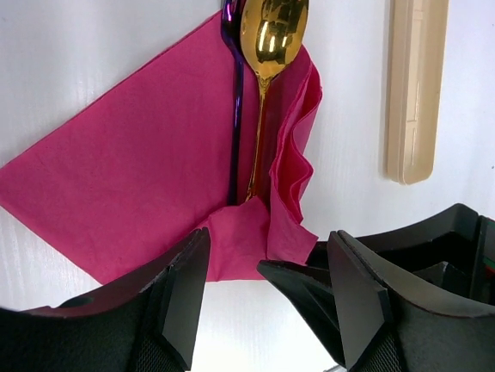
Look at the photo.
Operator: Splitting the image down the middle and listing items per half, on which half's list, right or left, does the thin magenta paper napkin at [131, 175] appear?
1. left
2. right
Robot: 1.
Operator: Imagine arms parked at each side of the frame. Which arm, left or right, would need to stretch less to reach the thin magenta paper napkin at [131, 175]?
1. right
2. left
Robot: 2.
